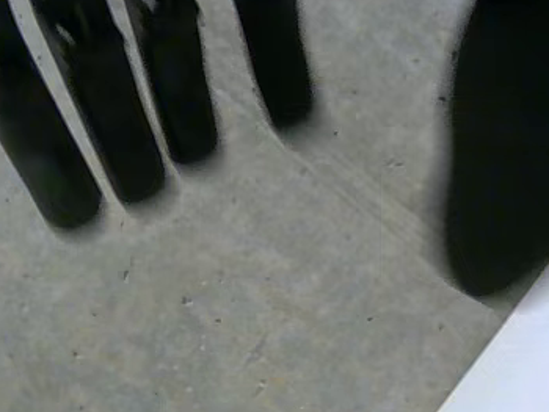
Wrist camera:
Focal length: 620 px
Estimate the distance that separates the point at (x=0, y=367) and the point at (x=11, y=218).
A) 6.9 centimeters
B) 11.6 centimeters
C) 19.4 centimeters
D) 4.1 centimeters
B)
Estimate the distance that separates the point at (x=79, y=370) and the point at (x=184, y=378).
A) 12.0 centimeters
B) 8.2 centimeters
B)
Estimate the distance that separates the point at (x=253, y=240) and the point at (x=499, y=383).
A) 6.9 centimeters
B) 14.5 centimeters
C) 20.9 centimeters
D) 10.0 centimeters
C)
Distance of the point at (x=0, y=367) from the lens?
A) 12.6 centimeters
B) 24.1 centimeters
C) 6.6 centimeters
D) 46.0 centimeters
D)
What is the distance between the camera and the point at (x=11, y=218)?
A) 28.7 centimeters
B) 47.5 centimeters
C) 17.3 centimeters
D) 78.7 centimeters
B)
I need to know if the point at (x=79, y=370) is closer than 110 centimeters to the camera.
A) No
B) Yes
B)
